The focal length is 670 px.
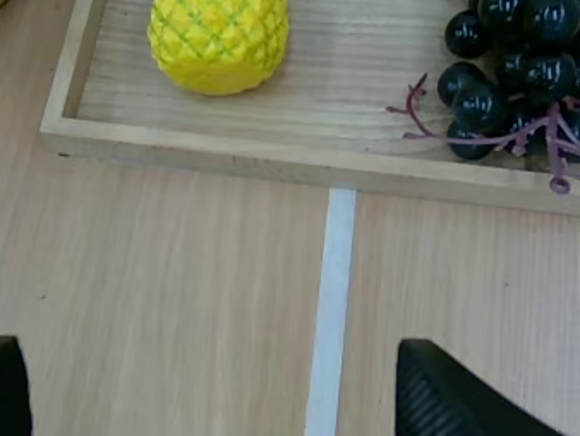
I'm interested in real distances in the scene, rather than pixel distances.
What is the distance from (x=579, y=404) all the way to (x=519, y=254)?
0.212 ft

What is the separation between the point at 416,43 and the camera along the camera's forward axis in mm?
310

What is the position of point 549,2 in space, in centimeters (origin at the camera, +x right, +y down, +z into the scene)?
(9.6, -8.0, 24.2)

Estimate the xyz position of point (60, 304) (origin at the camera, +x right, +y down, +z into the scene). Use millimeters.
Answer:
(-99, 37, 289)

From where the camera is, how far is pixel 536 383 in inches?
10.86

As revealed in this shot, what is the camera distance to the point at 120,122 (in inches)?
11.90

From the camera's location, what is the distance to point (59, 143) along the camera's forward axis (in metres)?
0.296

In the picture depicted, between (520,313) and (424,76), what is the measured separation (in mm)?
113

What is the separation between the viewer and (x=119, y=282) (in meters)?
0.291

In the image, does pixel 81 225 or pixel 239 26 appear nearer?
pixel 239 26

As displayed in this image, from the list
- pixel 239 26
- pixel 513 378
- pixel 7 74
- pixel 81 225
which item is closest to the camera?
pixel 239 26

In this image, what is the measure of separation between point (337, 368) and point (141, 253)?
9.8 centimetres

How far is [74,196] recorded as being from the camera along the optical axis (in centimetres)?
30.3

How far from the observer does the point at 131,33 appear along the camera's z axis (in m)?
0.315

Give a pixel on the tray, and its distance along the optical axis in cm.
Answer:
(333, 158), 28.2 cm

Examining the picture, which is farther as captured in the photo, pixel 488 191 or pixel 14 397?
pixel 488 191

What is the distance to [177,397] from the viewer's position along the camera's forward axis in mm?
278

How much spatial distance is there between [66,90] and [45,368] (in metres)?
0.120

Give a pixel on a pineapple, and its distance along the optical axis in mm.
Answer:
(222, 18), 252 mm
